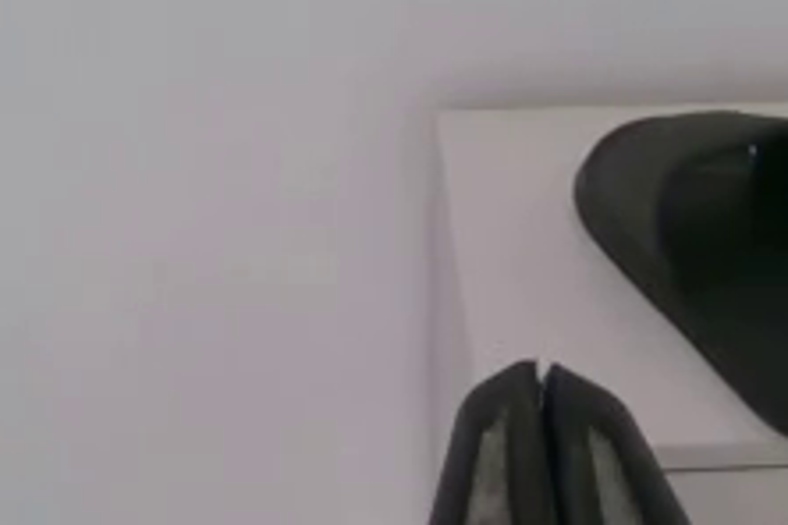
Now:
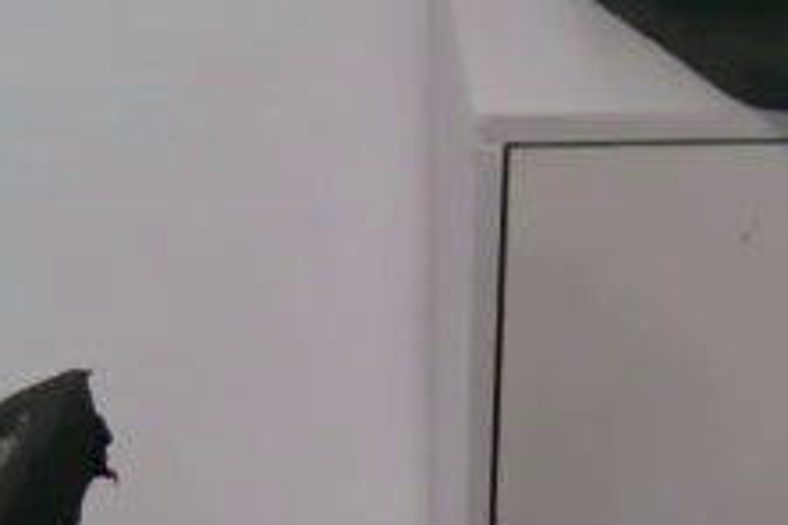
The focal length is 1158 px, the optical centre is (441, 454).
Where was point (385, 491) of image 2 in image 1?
out of view
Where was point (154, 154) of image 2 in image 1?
[147, 339]
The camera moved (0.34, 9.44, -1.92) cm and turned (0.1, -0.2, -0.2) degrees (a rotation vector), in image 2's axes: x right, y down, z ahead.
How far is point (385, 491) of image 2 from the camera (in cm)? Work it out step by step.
In image 1: out of view, so can't triangulate
Depth ~ 69.7 cm
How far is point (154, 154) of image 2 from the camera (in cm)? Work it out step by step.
In image 1: (147, 339)
Lens distortion: small
With the camera's turn undone = (147, 339) rotated by (-0.1, 0.2, 0.2) degrees = (152, 340)
Shift in y = 340 - 154 = 186 px
Pixels from centre = 340 - 454 = -114 px
Depth = (focal length * move down - pixels from centre * move ahead) / shift = (1158 * 9.44 - (-114) * (-1.92)) / 186 = (10931.52 - 218.88) / 186 = 10712.64 / 186 = 57.6 cm
